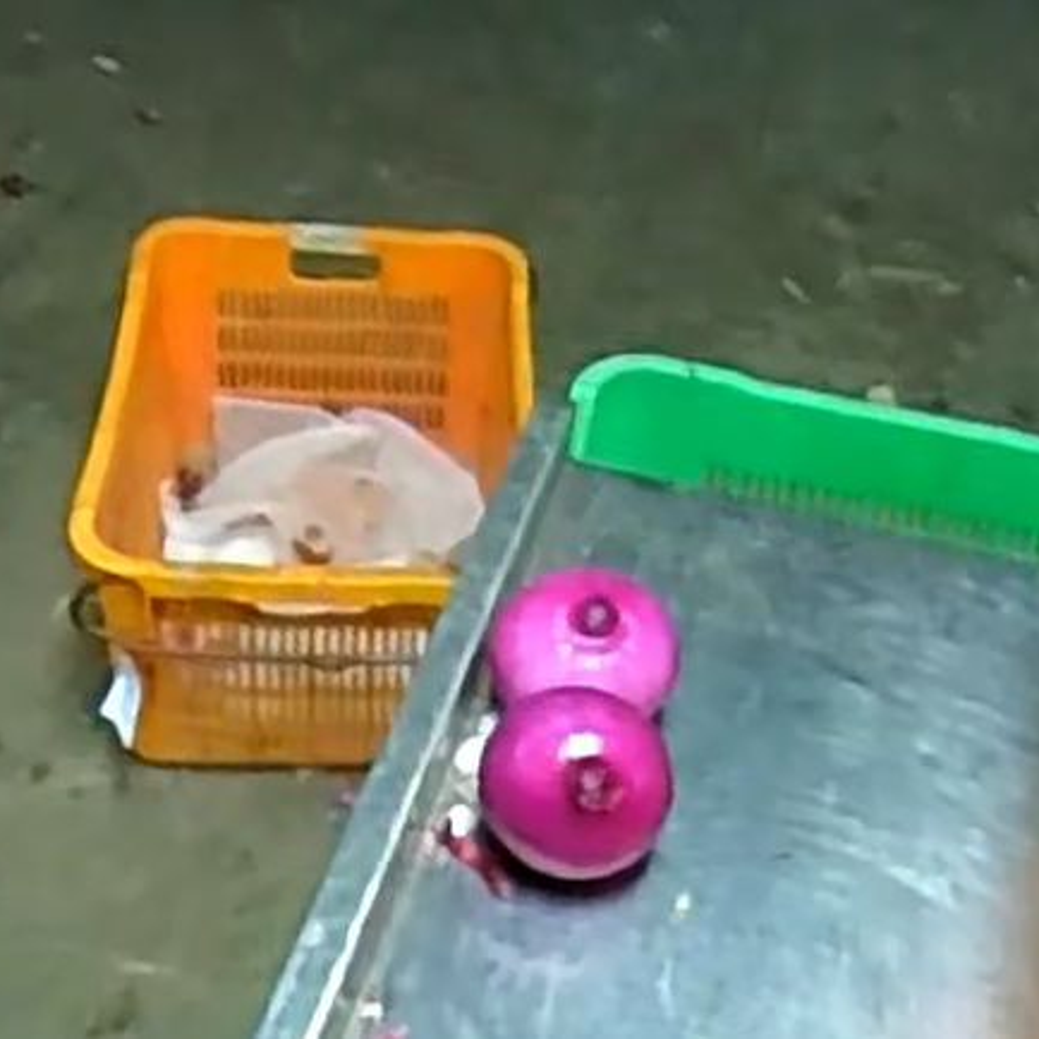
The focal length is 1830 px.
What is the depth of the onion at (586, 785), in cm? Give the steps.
Opposite edges: (477, 785), (673, 785)
Real span ≈ 7.6 cm
Span in the image = 673 - 477 = 196 px
Distance = focal length * real span / span in the image = 1830 * 7.6 / 196 = 71.0 cm
